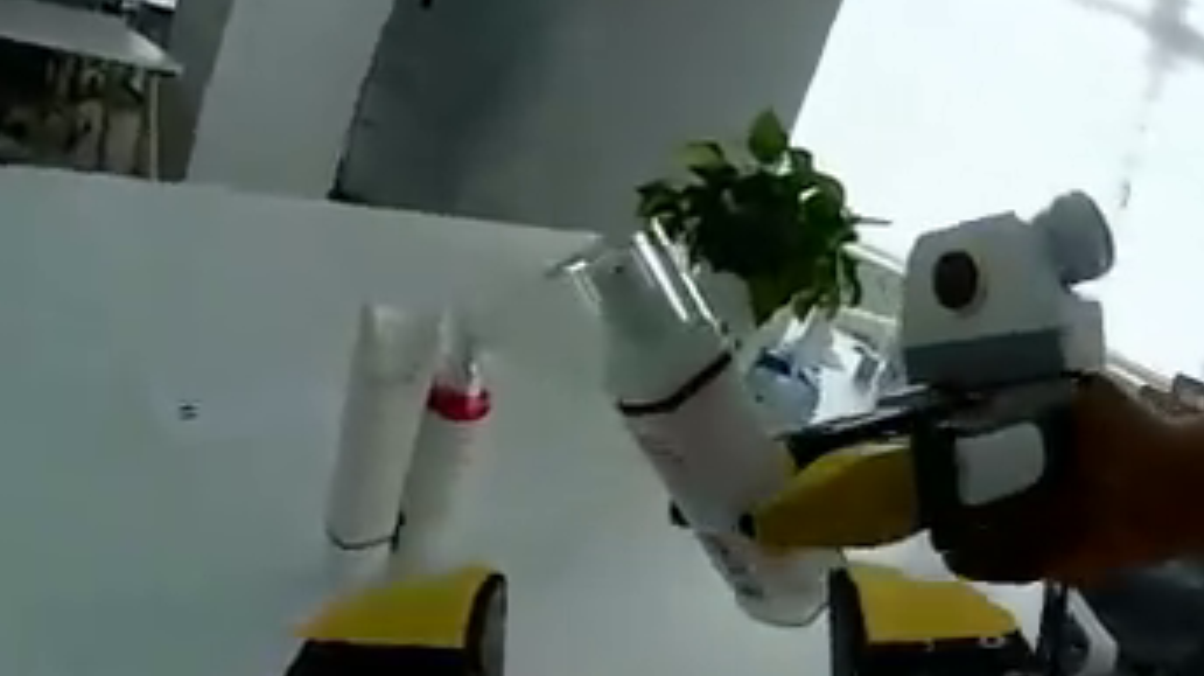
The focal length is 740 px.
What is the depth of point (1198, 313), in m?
1.981
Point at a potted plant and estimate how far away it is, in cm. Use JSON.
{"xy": [768, 222], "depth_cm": 110.0}
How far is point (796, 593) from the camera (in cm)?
17.8
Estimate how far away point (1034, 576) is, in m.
0.249
